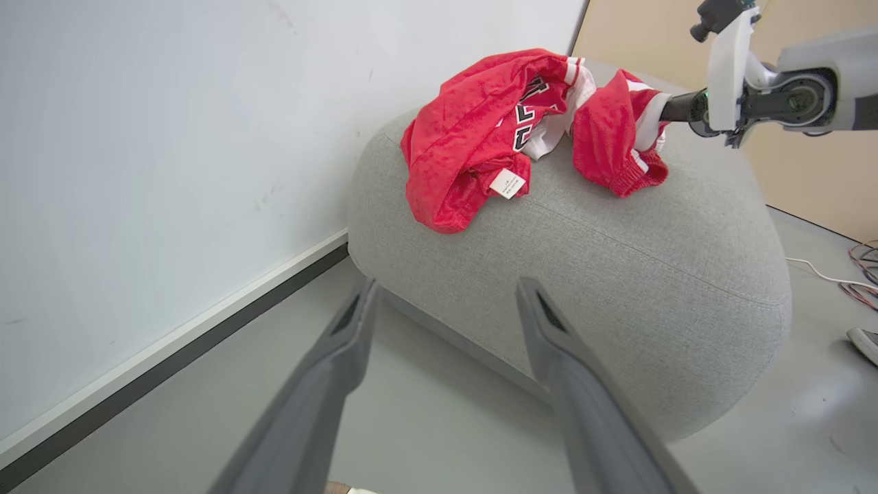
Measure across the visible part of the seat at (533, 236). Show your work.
Actual span ≈ 53.6 cm
Edge pixels: (352, 176), (790, 321)
Apparent span = √((790 − 352)² + (321 − 176)²) = 461 px
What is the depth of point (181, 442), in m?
0.417
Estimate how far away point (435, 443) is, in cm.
46.6
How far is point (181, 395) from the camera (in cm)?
46.0
